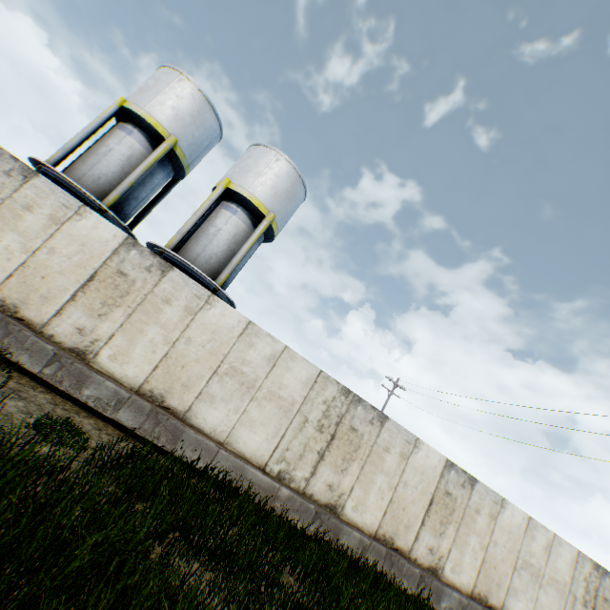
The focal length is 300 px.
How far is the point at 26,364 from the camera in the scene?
659 centimetres

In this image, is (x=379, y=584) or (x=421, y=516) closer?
(x=379, y=584)

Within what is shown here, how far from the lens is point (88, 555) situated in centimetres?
280

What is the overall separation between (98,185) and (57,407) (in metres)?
11.0

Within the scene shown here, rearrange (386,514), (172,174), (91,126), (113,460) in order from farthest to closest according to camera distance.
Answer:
(172,174)
(91,126)
(386,514)
(113,460)

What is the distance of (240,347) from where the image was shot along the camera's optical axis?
26.3ft

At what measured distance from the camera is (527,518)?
989 centimetres

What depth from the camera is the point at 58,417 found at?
5.58 meters

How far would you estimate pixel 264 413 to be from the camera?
7.95 meters

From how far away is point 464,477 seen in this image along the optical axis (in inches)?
371

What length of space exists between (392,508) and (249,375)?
5.56m

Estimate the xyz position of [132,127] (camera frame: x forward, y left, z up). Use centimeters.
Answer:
(1410, 800, 822)

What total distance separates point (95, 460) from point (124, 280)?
4109mm

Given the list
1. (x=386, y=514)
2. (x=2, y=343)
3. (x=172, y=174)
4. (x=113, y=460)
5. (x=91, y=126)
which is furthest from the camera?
(x=172, y=174)

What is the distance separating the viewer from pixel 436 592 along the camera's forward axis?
28.1ft

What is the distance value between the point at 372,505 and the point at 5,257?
10.9 m

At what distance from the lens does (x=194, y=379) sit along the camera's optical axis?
758 centimetres

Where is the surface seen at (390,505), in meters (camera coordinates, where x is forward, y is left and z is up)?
(8.58, -2.40, -5.64)

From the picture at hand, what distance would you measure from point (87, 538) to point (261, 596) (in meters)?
2.89

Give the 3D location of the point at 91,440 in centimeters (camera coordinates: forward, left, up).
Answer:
(578, 406, -257)

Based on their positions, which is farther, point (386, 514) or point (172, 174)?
point (172, 174)

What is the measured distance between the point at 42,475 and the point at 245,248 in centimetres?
1196

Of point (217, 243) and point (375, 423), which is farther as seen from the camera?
point (217, 243)
